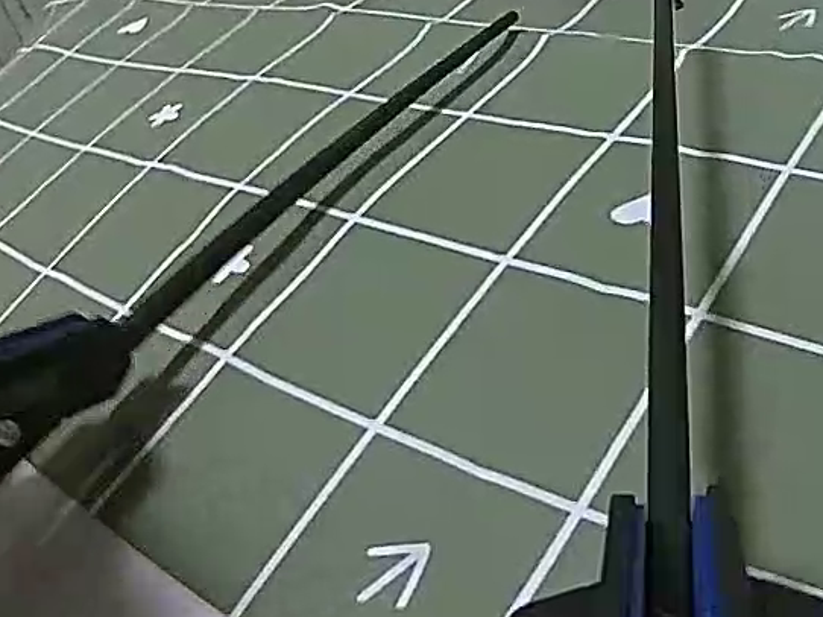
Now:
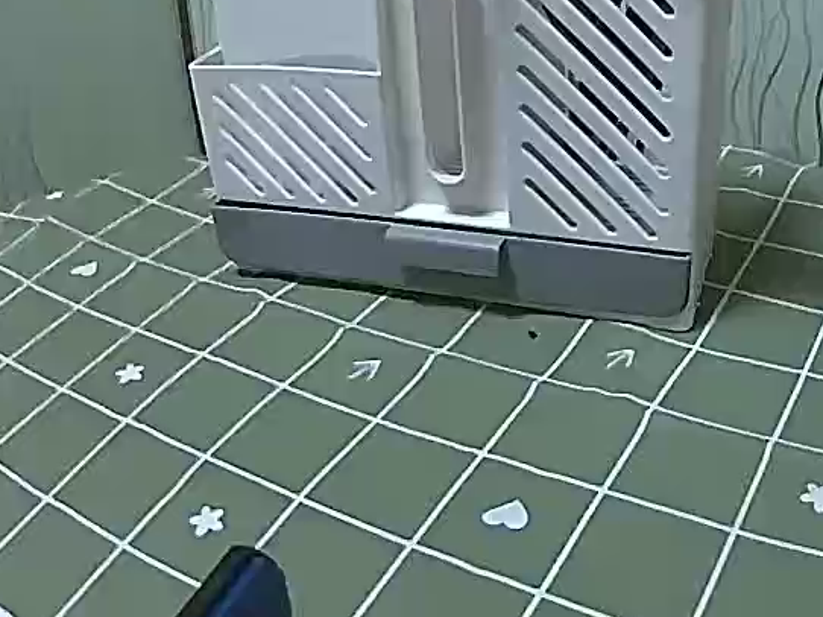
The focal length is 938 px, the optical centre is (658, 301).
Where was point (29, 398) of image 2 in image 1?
[48, 166]
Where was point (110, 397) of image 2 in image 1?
[138, 144]
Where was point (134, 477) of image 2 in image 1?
[150, 227]
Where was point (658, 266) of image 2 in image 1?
out of view
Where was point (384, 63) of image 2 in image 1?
out of view
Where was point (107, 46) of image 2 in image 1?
out of view
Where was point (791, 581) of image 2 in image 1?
out of view
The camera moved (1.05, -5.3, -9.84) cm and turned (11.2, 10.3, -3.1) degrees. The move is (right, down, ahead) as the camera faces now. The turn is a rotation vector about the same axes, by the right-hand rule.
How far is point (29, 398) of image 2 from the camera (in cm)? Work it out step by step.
Match in image 1: (48, 166)
Lens distortion: too large to triangulate
Depth ~ 34.5 cm
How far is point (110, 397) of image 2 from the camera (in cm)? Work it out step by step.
Match in image 1: (138, 144)
Lens distortion: too large to triangulate
Depth ~ 35.0 cm
